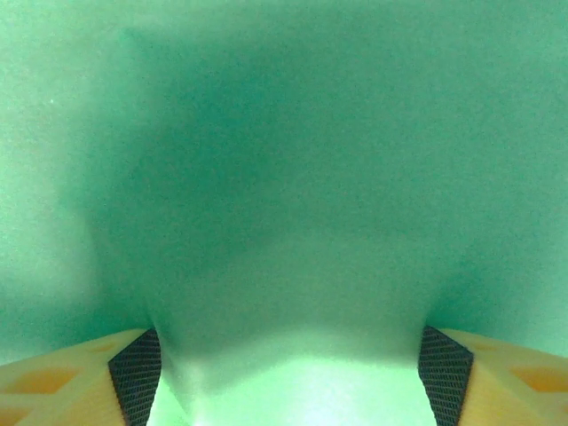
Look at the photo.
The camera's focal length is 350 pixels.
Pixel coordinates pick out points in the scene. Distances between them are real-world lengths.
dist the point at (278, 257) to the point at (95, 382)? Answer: Straight line: 46mm.
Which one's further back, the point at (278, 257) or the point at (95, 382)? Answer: the point at (278, 257)
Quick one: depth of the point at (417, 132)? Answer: 78mm or so.
